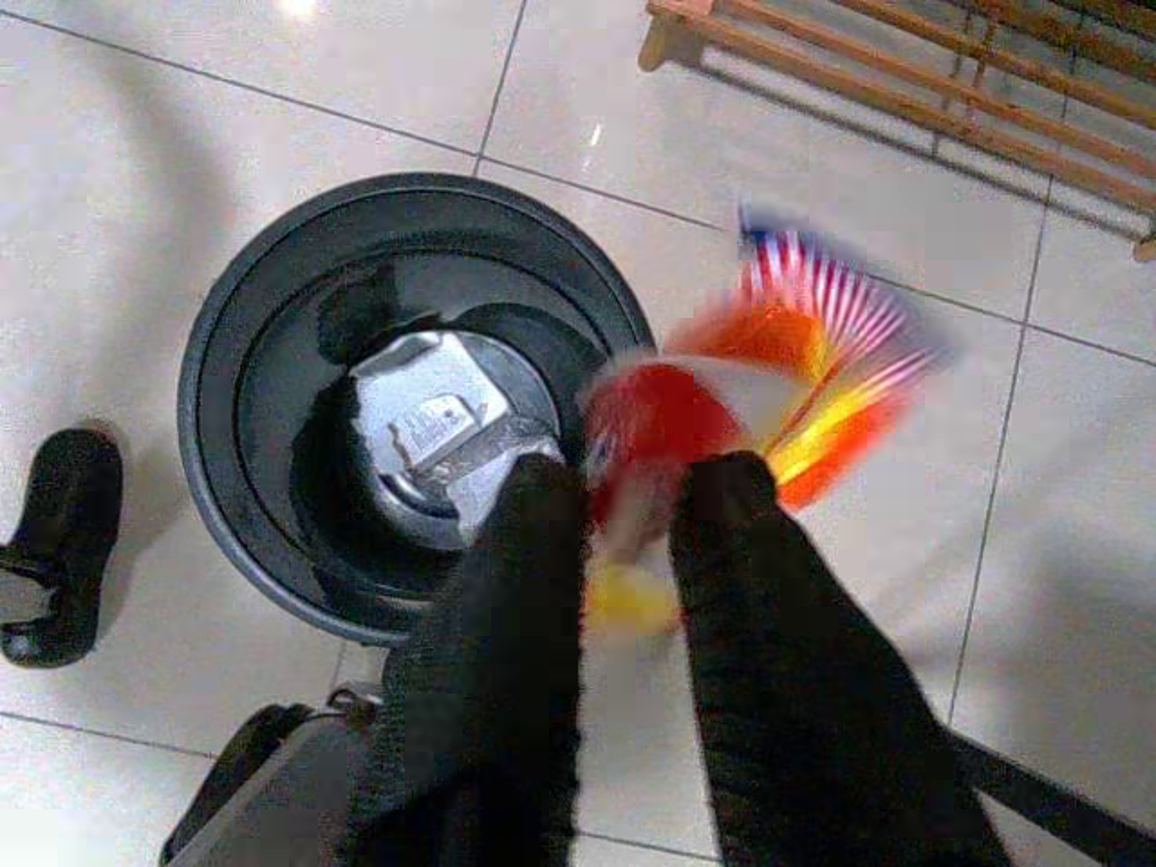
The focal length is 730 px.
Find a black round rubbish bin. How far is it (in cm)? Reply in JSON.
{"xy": [416, 326], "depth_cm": 59.2}
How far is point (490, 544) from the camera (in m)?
0.079
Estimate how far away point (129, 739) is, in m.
0.570
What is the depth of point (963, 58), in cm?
69.4
